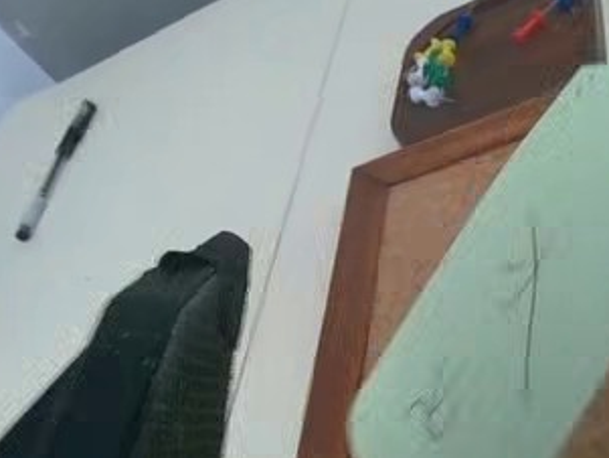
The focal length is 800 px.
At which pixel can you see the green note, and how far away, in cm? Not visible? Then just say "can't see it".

(541, 339), 9.1 centimeters

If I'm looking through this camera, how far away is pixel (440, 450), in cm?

Maybe 10.7 centimeters.

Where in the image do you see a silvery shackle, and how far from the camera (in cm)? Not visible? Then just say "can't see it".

can't see it

